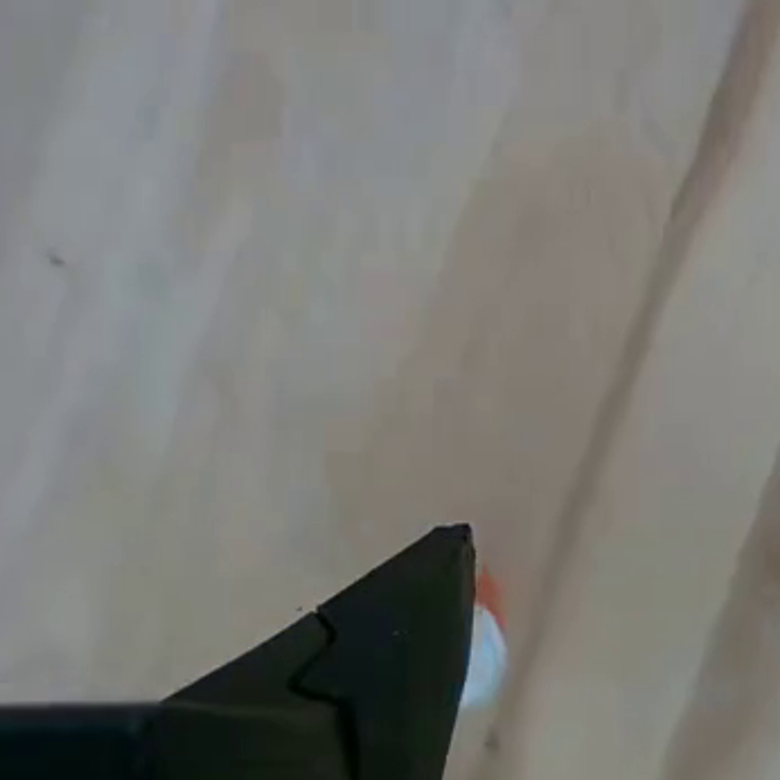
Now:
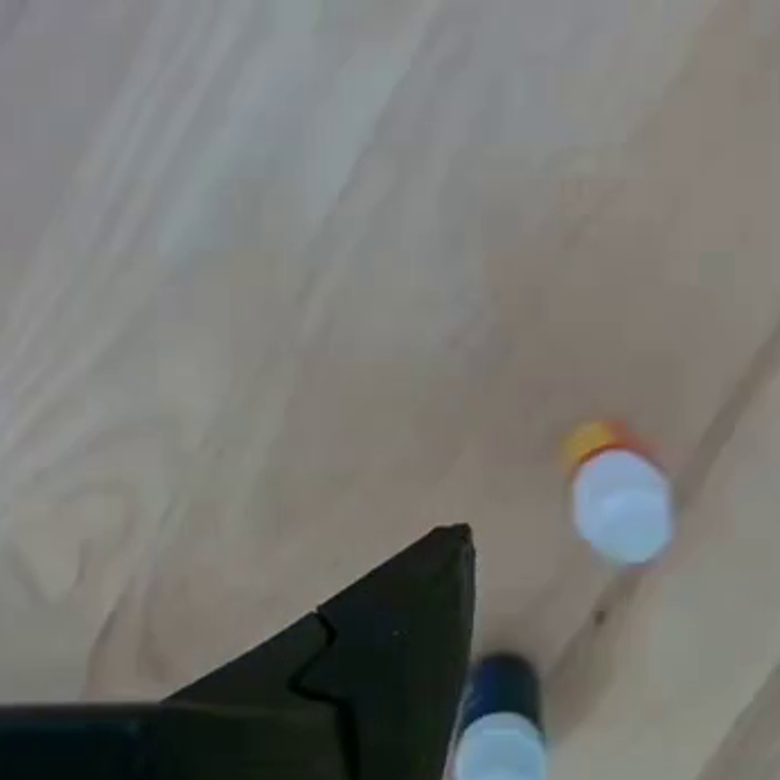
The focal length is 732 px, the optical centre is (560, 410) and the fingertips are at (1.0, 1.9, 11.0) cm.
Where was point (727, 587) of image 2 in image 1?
[605, 696]
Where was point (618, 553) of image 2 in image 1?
[489, 694]
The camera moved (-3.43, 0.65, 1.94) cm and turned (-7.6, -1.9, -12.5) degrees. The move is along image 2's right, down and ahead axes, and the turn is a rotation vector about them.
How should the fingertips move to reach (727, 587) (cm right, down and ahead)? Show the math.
In image 1: (605, 696)
Lens distortion: small
With the camera's turn undone = (605, 696) rotated by (7.6, 1.9, 12.5) degrees = (577, 595)
Parallax in x = 577 - 727 = -150 px
Pixels from centre = 577 - 560 = 17 px
Depth = (focal length · move right - pixels from centre · move ahead) / parallax = (732 · (-3.43) - 17 · 1.94) / (-150) = (-2510.76 - 32.98) / (-150) = -2543.74 / (-150) = 17.0 cm
Right of the camera = (x - centre x) · depth / focal length = (727 - 560) · 17.0 / 732 = 3.9 cm
Down from the camera = (y - centre y) · depth / focal length = (587 - 410) · 17.0 / 732 = 4.1 cm
From the fingertips = (right, down, depth) - fingertips = (3.9, 4.1, 17.0) - (1.0, 1.9, 11.0) = (2.9, 2.2, 6.0) cm
Between the fingers? no
